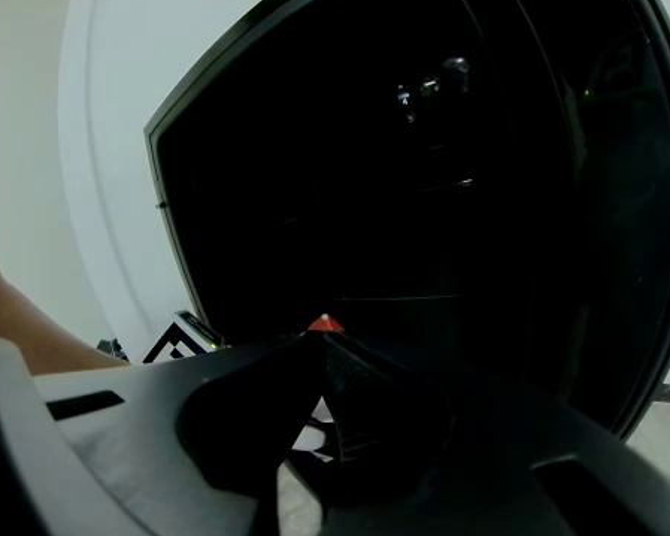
At what distance from the camera does pixel (129,305) appear in centimetres? 51.7 cm.
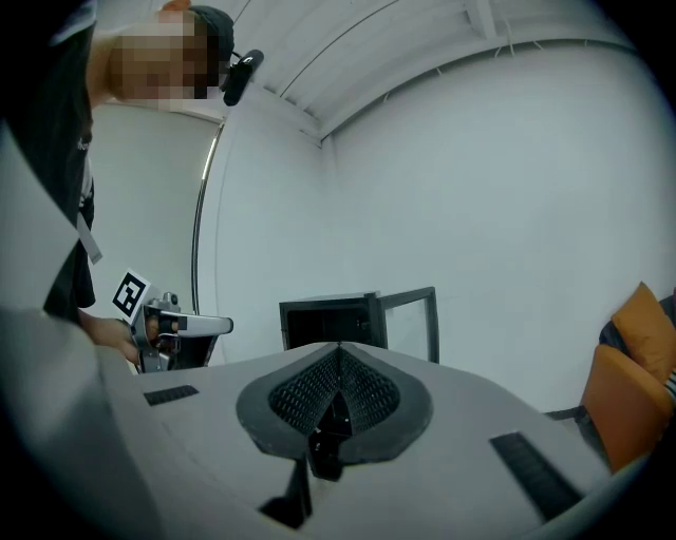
At what distance from the camera does pixel (455,258) appear in centimetres? 82.0 cm.
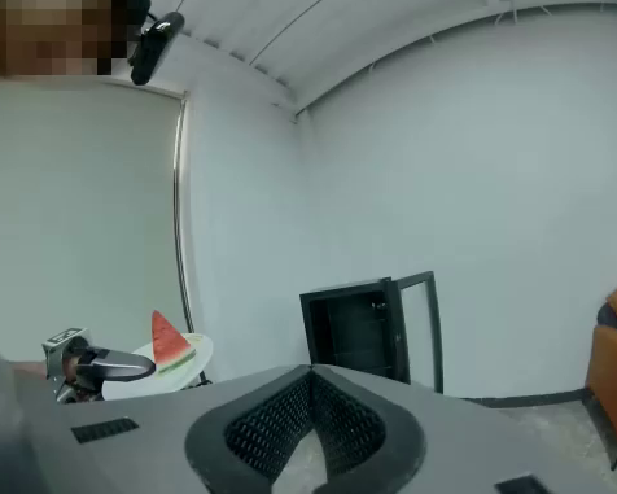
At what distance from the camera does pixel (218,252) appear in centimetres? 100.4 cm.
